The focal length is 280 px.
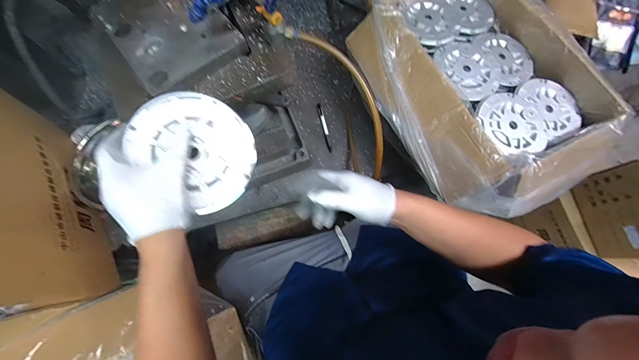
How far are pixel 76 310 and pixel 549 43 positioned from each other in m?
1.049

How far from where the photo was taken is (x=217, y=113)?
0.344m

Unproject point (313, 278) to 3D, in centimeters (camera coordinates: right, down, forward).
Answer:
(-1.3, 19.6, 56.6)

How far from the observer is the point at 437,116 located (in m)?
0.537

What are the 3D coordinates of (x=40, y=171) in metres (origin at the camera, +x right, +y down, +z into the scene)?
(-0.544, -0.016, 0.553)

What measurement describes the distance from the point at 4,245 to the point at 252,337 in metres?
0.420

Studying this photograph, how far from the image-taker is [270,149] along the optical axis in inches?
25.16

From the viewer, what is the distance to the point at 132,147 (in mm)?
319

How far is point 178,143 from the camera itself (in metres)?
0.334

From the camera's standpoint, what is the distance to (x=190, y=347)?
0.961 ft

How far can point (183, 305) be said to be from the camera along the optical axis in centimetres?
29.4

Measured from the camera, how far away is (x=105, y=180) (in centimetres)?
28.3

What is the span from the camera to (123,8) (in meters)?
0.464

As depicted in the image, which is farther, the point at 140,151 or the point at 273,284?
the point at 273,284

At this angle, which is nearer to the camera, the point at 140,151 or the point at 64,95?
the point at 140,151

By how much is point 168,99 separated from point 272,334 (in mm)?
429

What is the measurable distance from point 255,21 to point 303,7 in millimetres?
509

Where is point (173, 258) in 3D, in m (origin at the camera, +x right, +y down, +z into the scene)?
(-0.153, 0.082, 0.298)

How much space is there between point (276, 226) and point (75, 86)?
0.711 m

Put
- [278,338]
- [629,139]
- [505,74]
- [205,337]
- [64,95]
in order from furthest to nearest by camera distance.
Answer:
[629,139], [64,95], [505,74], [278,338], [205,337]

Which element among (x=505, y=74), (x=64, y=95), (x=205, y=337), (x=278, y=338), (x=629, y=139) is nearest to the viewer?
(x=205, y=337)

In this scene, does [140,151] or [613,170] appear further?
[613,170]

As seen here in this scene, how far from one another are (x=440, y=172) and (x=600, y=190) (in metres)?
0.631
